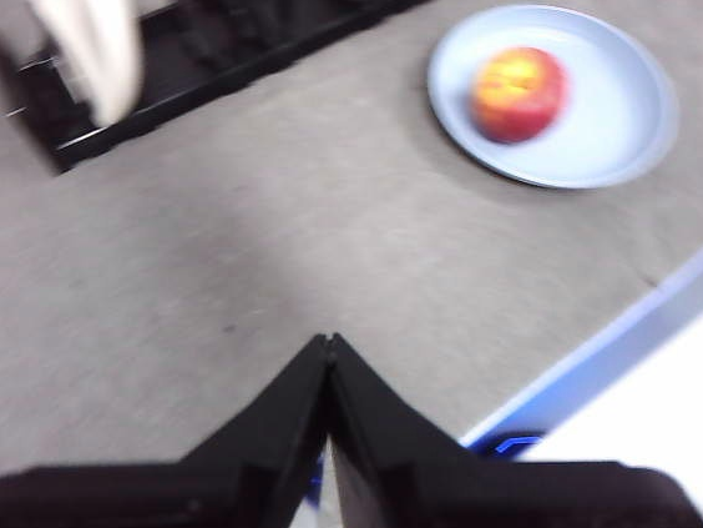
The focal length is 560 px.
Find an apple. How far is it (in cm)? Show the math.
Position in the image: (519, 92)
Endpoints: (469, 95), (566, 95)
Size in the image = 566 - 469 = 97 px
Real size: about 7.5 cm
Depth = focal length * real size / size in the image = 560 * 7.5 / 97 = 43.3 cm
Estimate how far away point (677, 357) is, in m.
0.40
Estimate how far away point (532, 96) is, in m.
0.45
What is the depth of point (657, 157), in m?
0.48
